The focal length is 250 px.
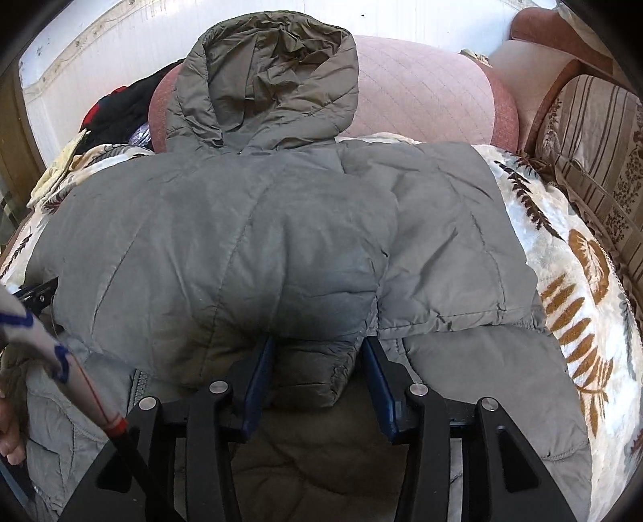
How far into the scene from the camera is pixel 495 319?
107 millimetres

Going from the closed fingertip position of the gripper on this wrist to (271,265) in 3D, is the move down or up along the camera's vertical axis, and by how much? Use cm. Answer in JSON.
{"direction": "up", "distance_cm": 4.2}

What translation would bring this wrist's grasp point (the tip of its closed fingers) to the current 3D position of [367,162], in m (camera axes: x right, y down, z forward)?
(0.037, -0.126, 0.045)

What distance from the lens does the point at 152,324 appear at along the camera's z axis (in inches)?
3.89

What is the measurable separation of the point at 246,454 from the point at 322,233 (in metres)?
0.10

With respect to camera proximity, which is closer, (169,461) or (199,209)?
(169,461)

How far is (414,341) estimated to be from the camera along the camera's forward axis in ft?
0.38

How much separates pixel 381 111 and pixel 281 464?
46.4cm

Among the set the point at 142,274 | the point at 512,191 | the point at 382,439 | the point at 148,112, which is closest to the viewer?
the point at 382,439

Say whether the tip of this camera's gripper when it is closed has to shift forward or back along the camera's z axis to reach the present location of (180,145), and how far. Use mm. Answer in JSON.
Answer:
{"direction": "forward", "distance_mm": 120}

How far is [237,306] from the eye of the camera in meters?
0.11

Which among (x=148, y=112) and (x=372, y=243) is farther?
(x=148, y=112)

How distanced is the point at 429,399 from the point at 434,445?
0.02m

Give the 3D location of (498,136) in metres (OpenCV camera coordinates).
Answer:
(0.365, -0.285, 0.336)

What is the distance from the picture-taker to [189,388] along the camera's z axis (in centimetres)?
10.1

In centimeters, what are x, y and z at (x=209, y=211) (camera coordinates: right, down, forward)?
(-5.8, -3.5, 12.0)

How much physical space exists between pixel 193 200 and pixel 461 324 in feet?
0.53

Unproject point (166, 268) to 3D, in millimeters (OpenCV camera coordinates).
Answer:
(-77, -5, 110)

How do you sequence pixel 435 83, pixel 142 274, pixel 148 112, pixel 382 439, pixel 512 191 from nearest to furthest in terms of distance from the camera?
1. pixel 382 439
2. pixel 142 274
3. pixel 512 191
4. pixel 435 83
5. pixel 148 112

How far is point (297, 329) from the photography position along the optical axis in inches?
4.15

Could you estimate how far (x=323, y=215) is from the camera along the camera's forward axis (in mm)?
111

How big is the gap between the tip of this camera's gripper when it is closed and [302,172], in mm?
97

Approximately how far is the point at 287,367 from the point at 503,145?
1.840ft

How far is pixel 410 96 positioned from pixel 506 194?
0.23 m

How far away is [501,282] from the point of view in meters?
0.11

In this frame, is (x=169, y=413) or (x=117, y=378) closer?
(x=169, y=413)

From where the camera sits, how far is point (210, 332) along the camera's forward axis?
0.353ft
